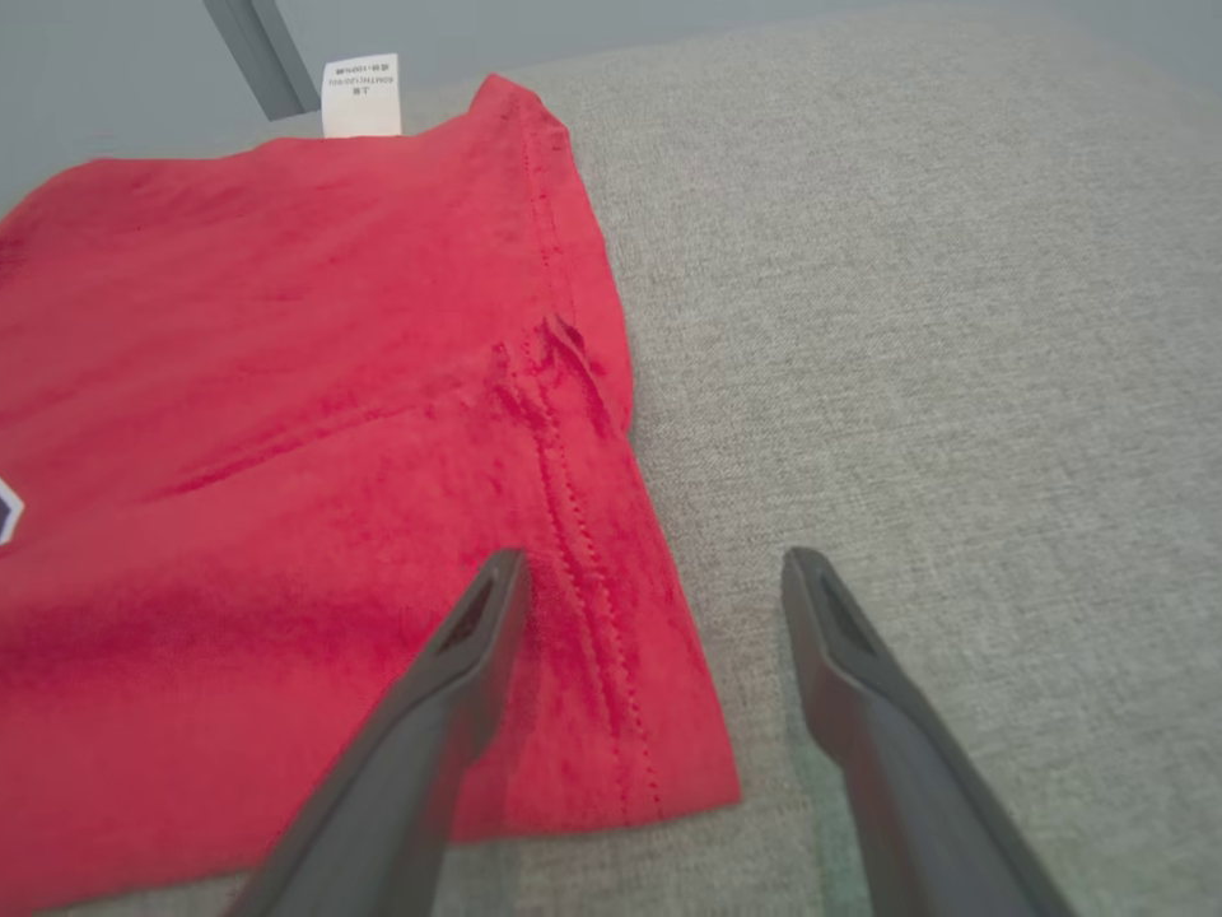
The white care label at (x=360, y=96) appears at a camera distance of 21.0 cm.
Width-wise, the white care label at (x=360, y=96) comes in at 2.6 cm.
